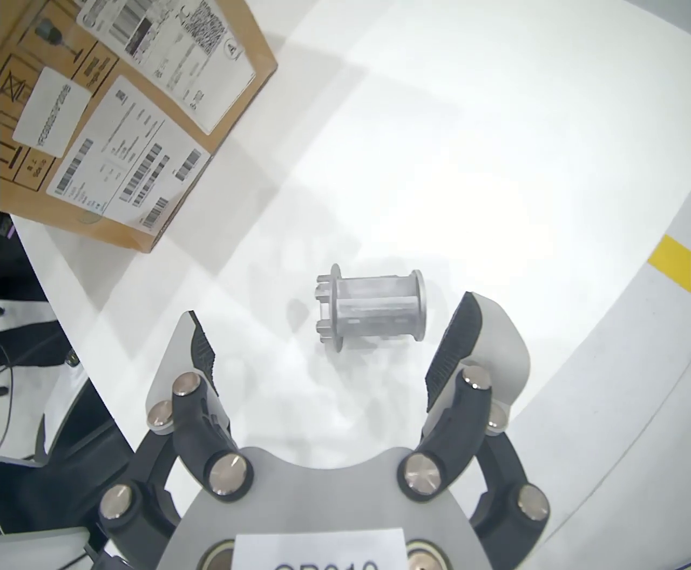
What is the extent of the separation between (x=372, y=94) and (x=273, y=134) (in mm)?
97

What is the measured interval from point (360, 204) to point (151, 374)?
0.26 meters

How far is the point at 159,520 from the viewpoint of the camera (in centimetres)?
6.3

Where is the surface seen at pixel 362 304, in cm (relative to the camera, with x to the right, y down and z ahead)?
(1.4, 0.8, 15.8)

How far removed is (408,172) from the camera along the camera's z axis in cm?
20.3

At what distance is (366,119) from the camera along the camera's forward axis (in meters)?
0.22

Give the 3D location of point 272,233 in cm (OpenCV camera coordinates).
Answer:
(-5.9, -5.3, 23.5)

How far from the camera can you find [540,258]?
0.17m

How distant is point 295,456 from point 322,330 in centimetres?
12.0

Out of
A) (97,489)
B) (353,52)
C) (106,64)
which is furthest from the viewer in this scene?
(97,489)

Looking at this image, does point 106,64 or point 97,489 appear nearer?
point 106,64

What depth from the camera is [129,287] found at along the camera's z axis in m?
0.28

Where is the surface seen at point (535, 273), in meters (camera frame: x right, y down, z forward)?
(0.135, -0.014, 0.174)

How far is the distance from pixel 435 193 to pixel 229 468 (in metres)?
0.20

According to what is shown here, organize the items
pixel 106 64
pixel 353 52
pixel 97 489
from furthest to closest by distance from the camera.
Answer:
1. pixel 97 489
2. pixel 353 52
3. pixel 106 64

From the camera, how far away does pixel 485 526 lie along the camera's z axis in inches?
2.52

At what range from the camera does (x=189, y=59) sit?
187 mm

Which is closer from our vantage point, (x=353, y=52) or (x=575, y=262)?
(x=575, y=262)

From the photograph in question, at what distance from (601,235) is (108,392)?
1.510 ft

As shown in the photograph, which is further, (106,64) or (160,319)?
(160,319)

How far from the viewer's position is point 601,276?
163 millimetres

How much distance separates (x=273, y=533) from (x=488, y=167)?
0.757 feet

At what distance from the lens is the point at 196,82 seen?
0.665 ft
